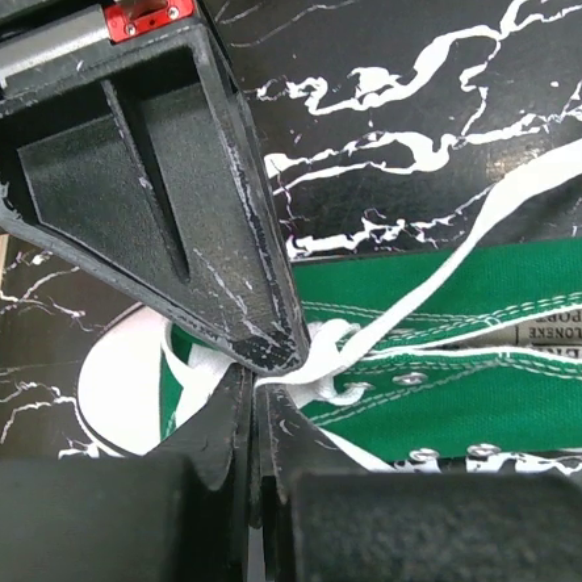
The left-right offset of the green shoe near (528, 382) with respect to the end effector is 0.071 metres right.
